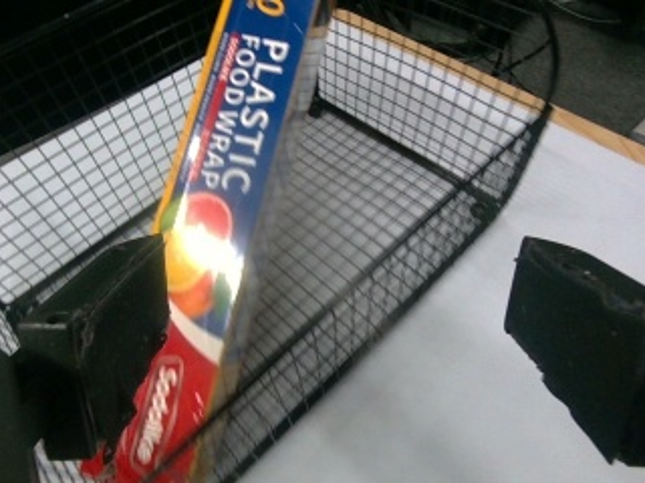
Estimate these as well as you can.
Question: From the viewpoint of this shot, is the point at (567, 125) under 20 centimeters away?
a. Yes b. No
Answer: b

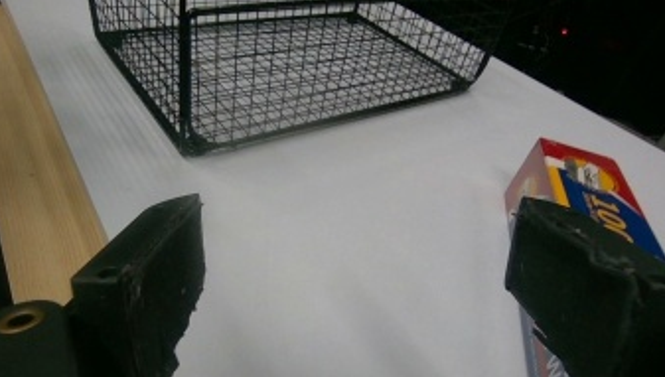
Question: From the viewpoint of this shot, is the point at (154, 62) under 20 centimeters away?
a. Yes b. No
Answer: b

